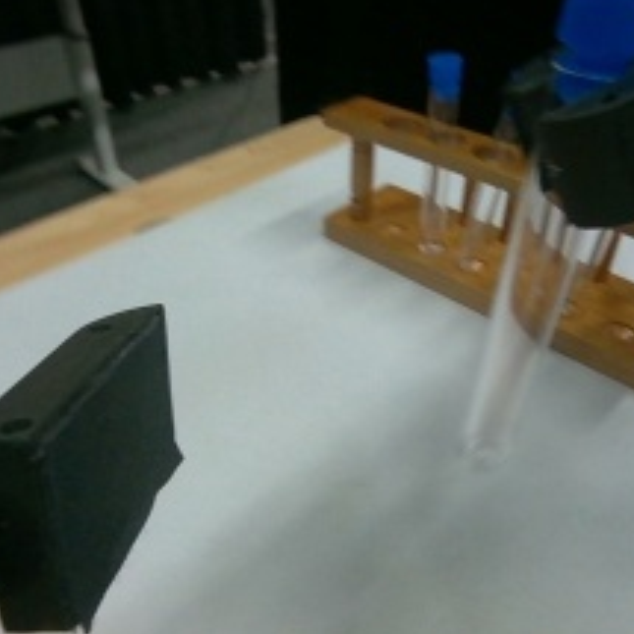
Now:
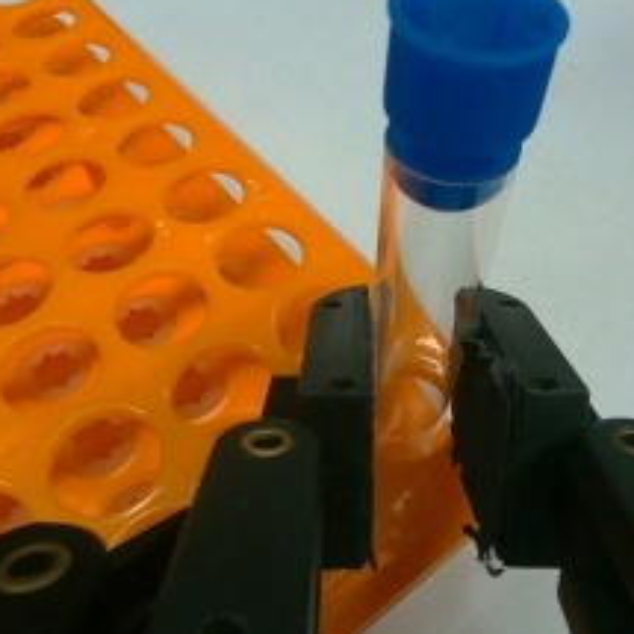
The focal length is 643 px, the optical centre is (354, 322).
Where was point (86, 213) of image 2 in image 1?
out of view
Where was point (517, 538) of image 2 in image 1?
on the gripper
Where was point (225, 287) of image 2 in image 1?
out of view
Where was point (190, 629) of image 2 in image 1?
on the gripper
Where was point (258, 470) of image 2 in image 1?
on the gripper
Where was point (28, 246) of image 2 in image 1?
out of view
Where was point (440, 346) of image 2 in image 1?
out of view
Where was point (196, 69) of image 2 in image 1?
out of view
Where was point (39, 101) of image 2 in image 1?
out of view
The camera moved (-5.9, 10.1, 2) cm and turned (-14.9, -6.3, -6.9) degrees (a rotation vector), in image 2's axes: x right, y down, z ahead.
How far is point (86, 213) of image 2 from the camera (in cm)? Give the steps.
Same point in image 1: out of view, so can't triangulate
Estimated depth ≈ 13.7 cm
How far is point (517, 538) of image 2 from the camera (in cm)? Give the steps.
Same point in image 1: it moves with the camera, so can't triangulate
Estimated depth ≈ 8.0 cm
